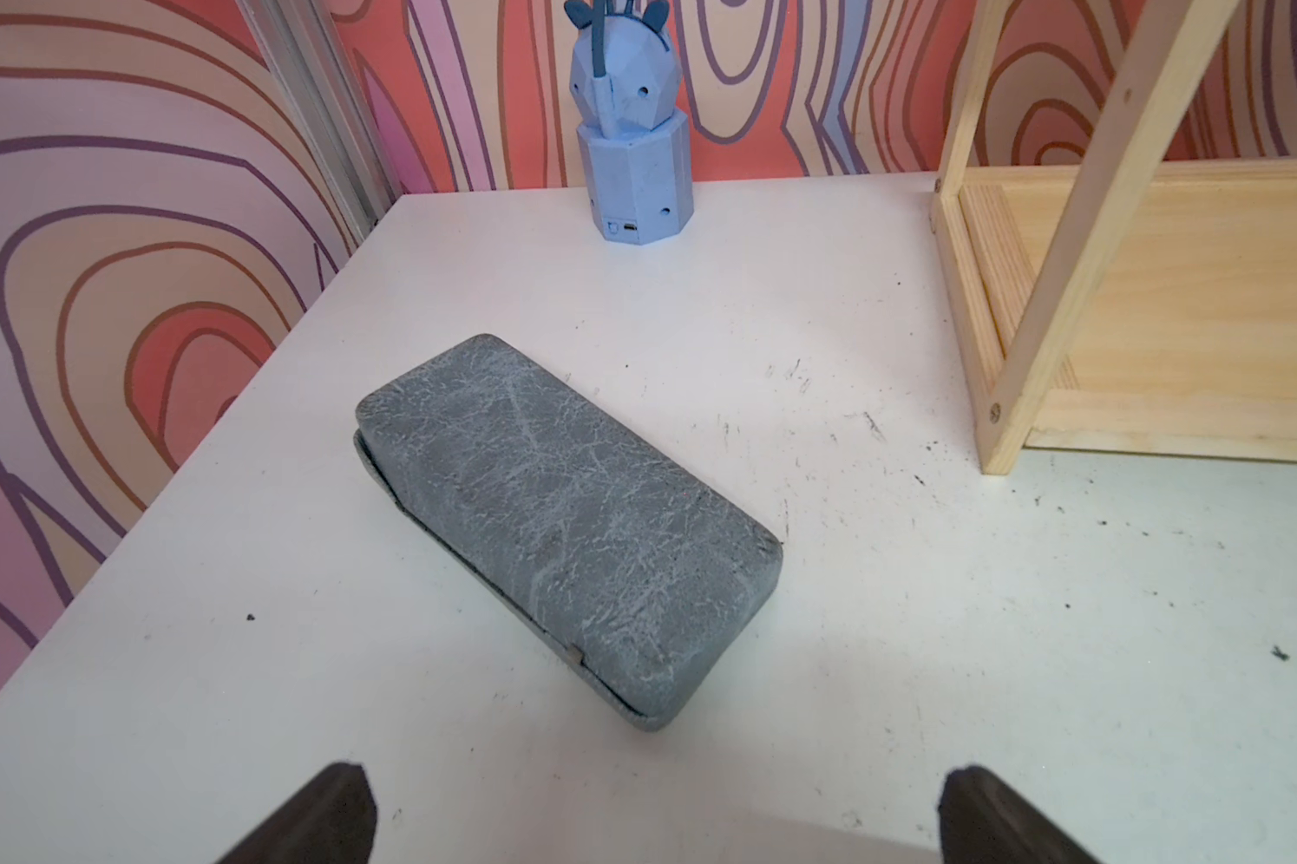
From this vantage point, how far off is the grey pouch?
Around 17.2 centimetres.
Is the grey pouch's width under 17 centimetres?
Yes.
